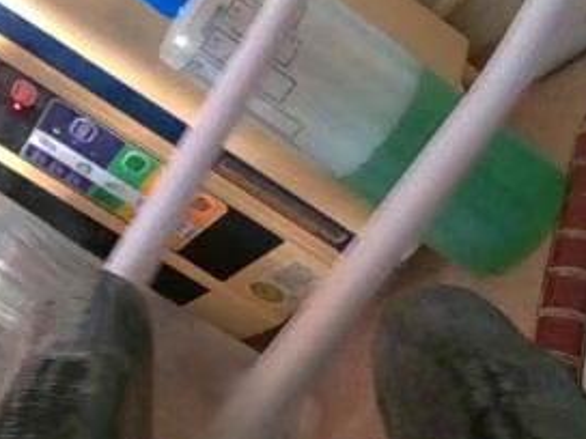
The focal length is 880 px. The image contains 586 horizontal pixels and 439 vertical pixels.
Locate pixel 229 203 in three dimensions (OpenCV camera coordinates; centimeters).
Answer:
(-3.1, -0.7, 41.1)

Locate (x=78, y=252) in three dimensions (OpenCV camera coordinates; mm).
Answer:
(-102, 16, 403)

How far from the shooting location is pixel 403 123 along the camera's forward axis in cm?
34.2

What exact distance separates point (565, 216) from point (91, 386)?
0.319 meters

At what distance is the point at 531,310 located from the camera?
13.73 inches

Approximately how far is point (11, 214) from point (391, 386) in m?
0.325

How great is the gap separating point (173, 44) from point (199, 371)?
0.159 m

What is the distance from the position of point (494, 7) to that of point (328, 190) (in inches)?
7.17

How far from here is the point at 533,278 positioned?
35.8 cm

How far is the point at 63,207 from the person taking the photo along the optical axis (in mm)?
466

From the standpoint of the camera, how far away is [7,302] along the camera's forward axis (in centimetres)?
37.9

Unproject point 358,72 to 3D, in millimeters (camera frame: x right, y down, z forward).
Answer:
(24, -56, 334)

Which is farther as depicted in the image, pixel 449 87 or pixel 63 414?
pixel 449 87

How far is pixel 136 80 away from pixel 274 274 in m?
0.135

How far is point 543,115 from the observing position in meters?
0.426

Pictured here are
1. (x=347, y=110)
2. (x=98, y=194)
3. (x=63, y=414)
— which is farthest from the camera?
(x=98, y=194)

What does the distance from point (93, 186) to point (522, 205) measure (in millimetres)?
210

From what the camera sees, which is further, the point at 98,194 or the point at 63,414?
the point at 98,194

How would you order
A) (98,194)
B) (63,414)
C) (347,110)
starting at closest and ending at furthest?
(63,414)
(347,110)
(98,194)

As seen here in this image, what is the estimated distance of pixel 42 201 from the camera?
1.539 feet

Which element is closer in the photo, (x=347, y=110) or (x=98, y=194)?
(x=347, y=110)

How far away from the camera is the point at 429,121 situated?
1.136ft

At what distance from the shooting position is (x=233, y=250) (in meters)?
0.444
